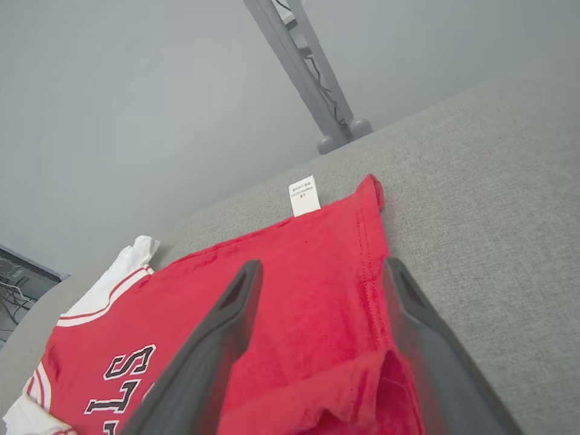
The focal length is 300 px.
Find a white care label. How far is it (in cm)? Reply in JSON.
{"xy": [304, 195], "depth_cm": 25.5}
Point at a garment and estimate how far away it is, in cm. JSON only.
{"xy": [113, 325], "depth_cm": 30.2}
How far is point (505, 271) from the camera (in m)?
0.157
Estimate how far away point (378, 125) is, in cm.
58.6
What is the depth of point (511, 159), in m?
0.199
